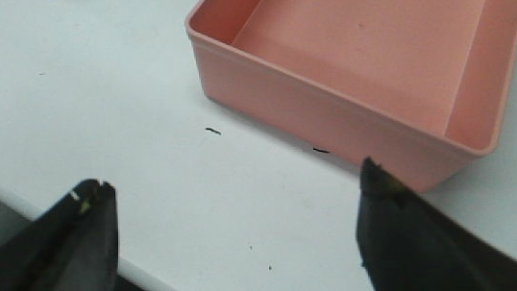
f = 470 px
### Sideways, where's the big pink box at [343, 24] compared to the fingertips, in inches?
right: 4.7

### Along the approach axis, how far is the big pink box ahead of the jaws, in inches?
15.4

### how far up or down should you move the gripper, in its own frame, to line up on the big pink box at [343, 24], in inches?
down: 1.9

